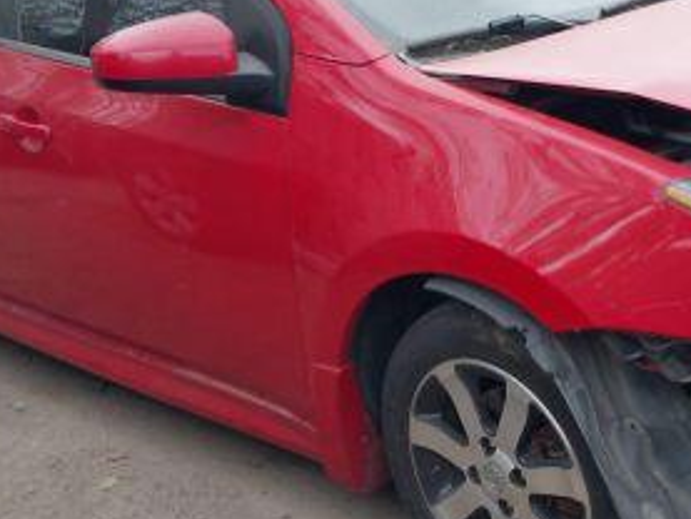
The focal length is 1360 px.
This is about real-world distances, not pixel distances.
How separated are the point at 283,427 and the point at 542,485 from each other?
2.79 ft

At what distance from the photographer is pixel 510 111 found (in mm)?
2744

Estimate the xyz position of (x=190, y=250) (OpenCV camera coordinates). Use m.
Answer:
(-0.38, -0.02, 3.49)

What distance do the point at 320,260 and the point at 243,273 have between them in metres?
0.32

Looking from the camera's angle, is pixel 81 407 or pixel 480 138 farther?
pixel 81 407

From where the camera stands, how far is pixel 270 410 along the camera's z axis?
138 inches

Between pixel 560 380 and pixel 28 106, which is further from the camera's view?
pixel 28 106

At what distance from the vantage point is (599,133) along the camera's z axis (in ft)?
8.78

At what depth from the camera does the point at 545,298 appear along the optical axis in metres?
2.64

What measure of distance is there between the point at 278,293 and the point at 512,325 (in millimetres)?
743

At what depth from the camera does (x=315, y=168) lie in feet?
10.1

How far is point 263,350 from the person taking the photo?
342 centimetres

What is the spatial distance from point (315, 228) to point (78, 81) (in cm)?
100

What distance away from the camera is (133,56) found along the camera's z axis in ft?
9.88

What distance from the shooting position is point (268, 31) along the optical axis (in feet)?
10.4

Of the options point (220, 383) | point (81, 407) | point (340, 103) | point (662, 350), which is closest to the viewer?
point (662, 350)

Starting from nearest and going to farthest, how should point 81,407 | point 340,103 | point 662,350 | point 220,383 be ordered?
point 662,350 → point 340,103 → point 220,383 → point 81,407

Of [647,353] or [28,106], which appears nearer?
[647,353]

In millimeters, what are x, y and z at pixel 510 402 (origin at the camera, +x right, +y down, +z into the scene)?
(345, 301, 2842)

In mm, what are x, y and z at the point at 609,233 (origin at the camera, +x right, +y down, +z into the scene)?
(499, -50, 2541)

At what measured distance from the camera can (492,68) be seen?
2.85m

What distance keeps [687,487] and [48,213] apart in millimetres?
2112

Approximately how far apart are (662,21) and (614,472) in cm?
111
